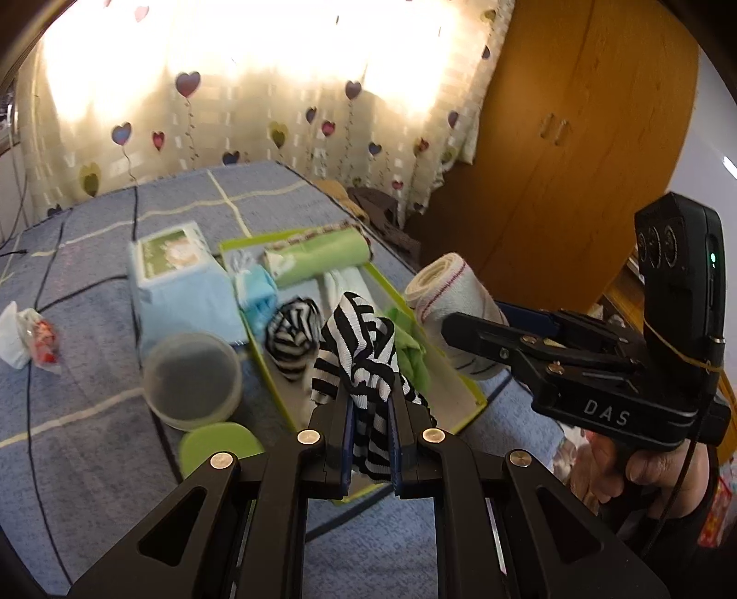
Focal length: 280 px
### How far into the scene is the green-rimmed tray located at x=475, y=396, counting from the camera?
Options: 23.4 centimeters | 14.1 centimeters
23.4 centimeters

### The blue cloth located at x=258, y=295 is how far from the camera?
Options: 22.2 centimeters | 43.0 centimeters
22.2 centimeters

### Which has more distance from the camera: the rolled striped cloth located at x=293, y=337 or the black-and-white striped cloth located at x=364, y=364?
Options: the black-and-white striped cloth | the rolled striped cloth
the rolled striped cloth

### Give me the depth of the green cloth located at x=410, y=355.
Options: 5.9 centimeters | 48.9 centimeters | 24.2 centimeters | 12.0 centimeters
24.2 centimeters

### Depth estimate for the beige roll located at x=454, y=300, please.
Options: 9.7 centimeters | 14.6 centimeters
14.6 centimeters

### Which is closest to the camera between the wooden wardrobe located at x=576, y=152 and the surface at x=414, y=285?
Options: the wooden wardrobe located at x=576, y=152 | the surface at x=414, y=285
the surface at x=414, y=285

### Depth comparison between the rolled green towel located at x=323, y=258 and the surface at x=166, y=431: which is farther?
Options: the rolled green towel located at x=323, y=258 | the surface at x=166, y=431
the rolled green towel located at x=323, y=258

